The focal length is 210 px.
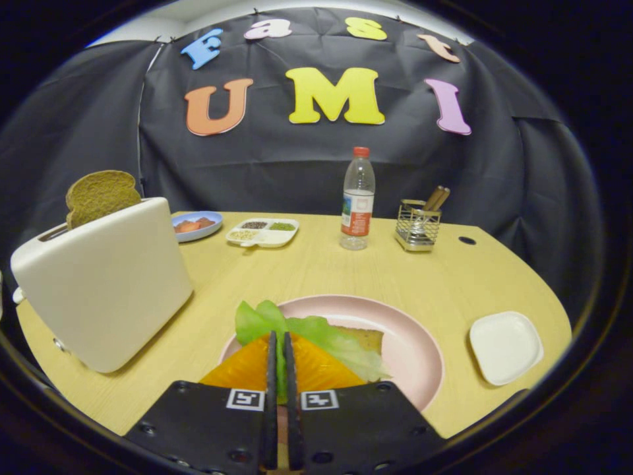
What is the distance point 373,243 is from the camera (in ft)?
1.616

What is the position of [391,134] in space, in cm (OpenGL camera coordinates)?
(29.1, 43.3, -66.0)

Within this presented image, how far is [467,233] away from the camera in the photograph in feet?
1.902

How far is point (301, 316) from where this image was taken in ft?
0.760

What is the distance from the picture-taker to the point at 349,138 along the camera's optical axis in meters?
0.688

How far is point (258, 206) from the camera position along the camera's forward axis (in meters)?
0.802

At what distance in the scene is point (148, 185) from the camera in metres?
0.724

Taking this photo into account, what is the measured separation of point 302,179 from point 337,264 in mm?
480

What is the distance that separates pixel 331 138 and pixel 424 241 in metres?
0.523

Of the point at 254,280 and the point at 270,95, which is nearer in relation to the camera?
the point at 254,280

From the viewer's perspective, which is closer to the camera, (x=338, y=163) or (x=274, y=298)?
(x=274, y=298)

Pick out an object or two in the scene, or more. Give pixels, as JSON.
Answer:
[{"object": "wire holder", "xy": [417, 227]}, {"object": "cream toaster", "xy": [106, 293]}, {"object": "leafy greens", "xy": [324, 333]}, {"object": "water bottle", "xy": [357, 202]}, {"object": "brown bread slice", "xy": [99, 194]}, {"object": "small white tray", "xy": [505, 346]}]

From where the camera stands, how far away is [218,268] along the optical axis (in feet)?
1.159

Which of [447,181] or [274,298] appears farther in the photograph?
[447,181]

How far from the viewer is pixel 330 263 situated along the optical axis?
1.278ft

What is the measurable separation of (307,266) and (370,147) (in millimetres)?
578

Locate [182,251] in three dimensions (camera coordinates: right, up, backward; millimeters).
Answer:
(-306, -35, -420)

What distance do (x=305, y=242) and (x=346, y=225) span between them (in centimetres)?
10.9
